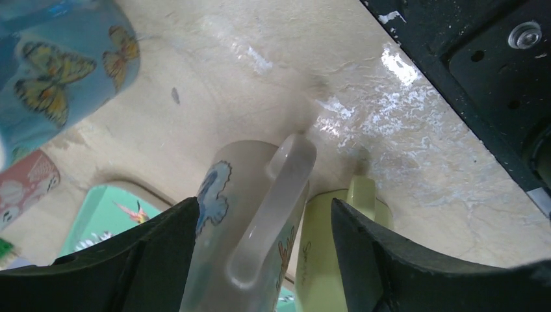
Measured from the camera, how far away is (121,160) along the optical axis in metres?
0.287

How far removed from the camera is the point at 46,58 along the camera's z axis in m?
0.142

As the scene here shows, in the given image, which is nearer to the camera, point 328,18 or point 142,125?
point 328,18

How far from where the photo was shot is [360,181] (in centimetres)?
20.6

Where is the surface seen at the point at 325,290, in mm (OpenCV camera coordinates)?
(31, 89, 187)

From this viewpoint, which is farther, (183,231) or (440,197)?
(440,197)

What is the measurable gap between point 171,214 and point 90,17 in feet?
0.462

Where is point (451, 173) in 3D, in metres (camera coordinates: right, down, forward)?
(0.133, 0.011, 0.214)

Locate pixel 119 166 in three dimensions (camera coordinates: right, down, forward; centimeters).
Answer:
(-16.9, 0.8, 29.3)

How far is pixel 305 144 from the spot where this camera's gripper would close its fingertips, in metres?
0.051

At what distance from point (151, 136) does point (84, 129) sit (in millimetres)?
74

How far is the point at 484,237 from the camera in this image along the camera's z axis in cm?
24.8

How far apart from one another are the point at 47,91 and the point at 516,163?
11.62 inches

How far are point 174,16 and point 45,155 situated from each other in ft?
0.799

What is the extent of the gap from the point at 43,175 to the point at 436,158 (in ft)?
1.289

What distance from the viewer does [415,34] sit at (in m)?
0.160

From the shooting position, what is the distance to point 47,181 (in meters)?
0.313

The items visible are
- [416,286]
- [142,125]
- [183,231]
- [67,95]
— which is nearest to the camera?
[416,286]

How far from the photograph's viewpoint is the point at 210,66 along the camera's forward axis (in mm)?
202

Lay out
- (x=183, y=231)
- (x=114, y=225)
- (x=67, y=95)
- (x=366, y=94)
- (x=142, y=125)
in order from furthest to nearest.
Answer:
1. (x=114, y=225)
2. (x=142, y=125)
3. (x=366, y=94)
4. (x=67, y=95)
5. (x=183, y=231)

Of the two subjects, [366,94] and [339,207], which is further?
[366,94]

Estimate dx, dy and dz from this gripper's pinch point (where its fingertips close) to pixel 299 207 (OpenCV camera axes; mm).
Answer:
(24, 15, 76)

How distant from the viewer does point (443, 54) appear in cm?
16.3

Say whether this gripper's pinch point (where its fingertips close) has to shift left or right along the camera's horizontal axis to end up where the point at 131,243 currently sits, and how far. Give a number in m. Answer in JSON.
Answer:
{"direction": "left", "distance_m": 0.038}

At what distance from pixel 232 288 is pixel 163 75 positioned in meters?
0.163

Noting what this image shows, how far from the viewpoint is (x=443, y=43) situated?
159 mm

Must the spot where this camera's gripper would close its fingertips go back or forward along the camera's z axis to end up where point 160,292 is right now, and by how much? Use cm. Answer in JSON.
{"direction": "back", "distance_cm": 5.0}
